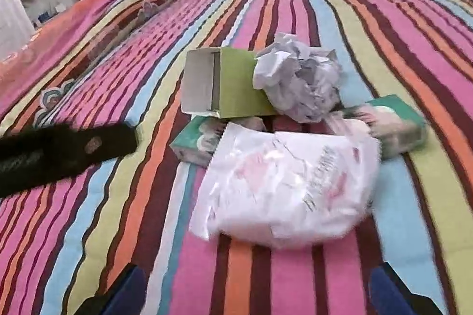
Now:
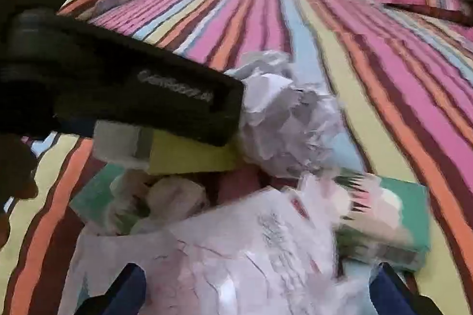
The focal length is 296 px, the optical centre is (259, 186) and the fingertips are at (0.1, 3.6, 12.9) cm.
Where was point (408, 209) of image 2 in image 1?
[400, 111]
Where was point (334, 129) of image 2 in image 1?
[330, 81]
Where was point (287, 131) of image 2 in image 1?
[294, 88]
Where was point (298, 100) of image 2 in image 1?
[300, 66]
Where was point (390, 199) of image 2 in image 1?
[385, 109]
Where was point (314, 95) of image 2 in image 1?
[313, 61]
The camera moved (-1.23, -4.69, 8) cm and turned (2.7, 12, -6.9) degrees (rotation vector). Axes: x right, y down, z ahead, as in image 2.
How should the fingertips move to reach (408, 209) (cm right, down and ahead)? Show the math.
In image 1: (400, 111)
Lens distortion: large, but it has little effect on this depth
Without the rotation = (400, 111) rotated by (-2.7, -12, 6.9) degrees = (335, 143)
Shift in x = 335 − 408 = -73 px
Pixels from centre = 335 − 259 = 76 px
Depth = (focal length × move right − pixels from centre × move ahead) / shift = (296 × (-1.23) − 76 × 8) / (-73) = (-364.08 − 608) / (-73) = -972.08 / (-73) = 13.3 cm
Right of the camera ≈ 7.4 cm
Down from the camera ≈ 1.1 cm
From the fingertips = (right, down, depth) − fingertips = (7.4, 1.1, 13.3) − (0.1, 3.6, 12.9) = (7.3, -2.5, 0.4) cm
Between the fingers? no
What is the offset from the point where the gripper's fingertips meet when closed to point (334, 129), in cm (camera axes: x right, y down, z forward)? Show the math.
In image 1: (330, 81)
Lens distortion: too large to triangulate
Depth ≈ 16.1 cm
Right of the camera ≈ 4.2 cm
Down from the camera ≈ -3.2 cm
From the fingertips = (right, down, depth) − fingertips = (4.2, -3.2, 16.1) − (0.1, 3.6, 12.9) = (4.1, -6.8, 3.2) cm
Between the fingers? no
